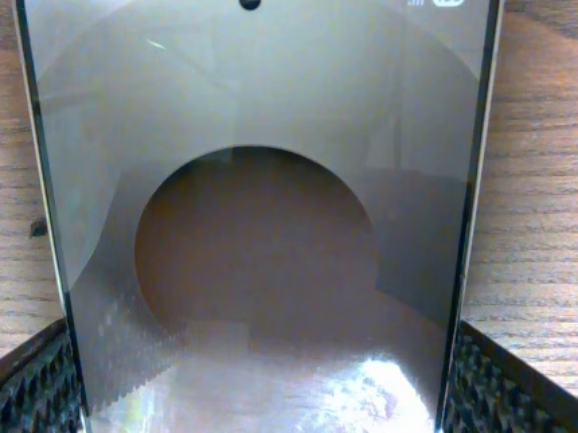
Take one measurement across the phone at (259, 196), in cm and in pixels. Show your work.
Physical size ~ 8.2 cm
Opposite edges: (45, 196), (476, 196)
Apparent size = 476 - 45 = 431 px
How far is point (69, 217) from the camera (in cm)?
8.3
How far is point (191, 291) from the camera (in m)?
0.088
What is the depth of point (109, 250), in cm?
8.6
